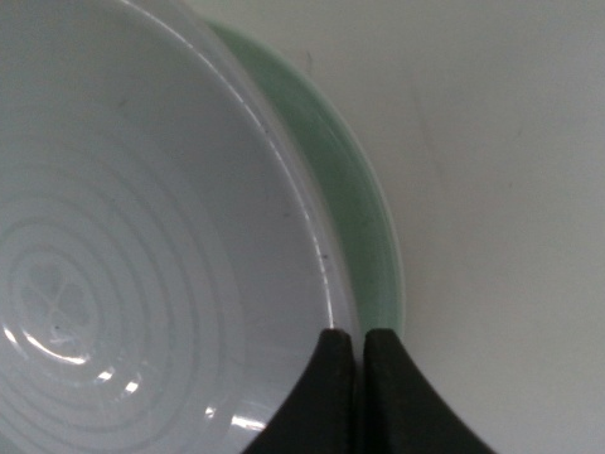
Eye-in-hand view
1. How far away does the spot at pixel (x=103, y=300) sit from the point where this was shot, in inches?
Looking through the camera, the spot at pixel (x=103, y=300) is about 6.0 inches away.
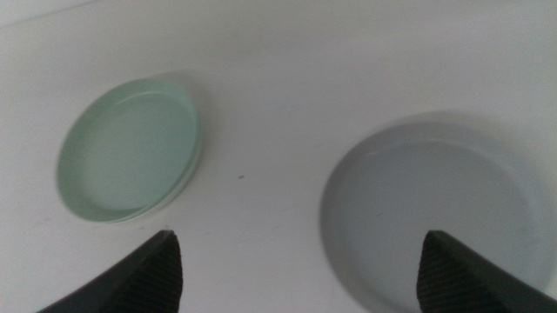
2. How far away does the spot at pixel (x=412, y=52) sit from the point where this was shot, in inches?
Looking through the camera, the spot at pixel (x=412, y=52) is about 16.6 inches away.
